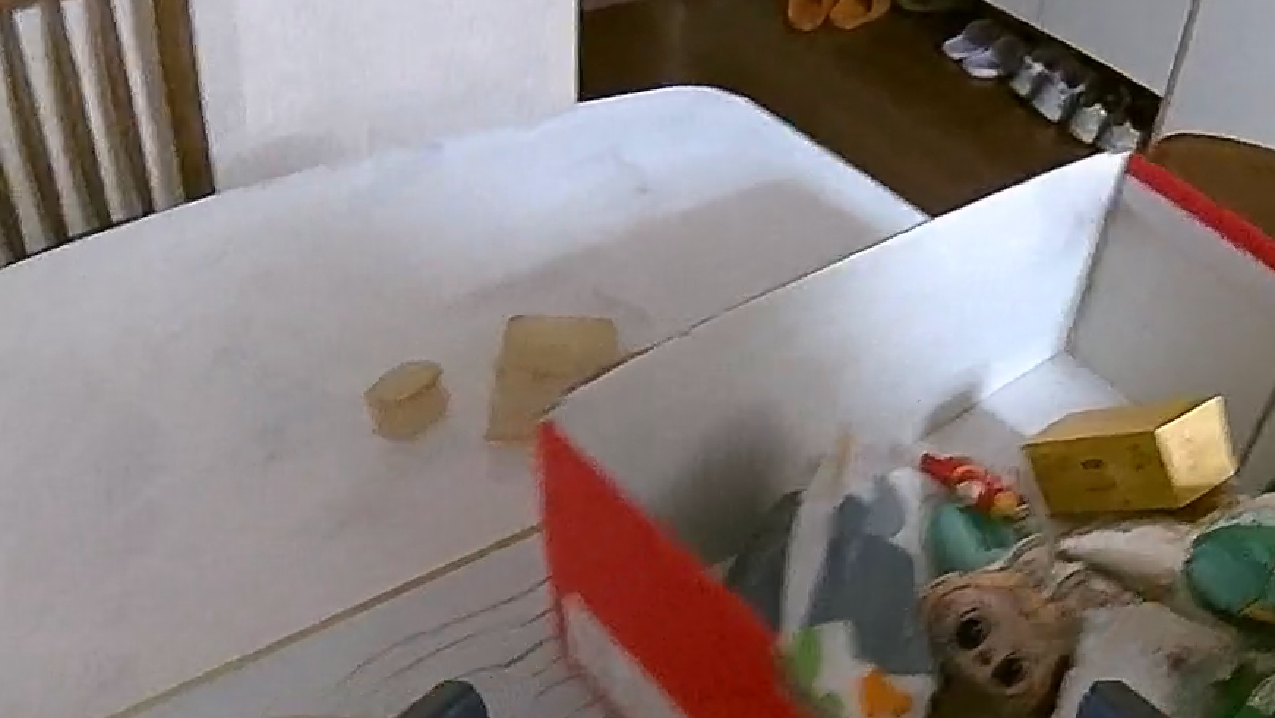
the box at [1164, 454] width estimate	38 mm.
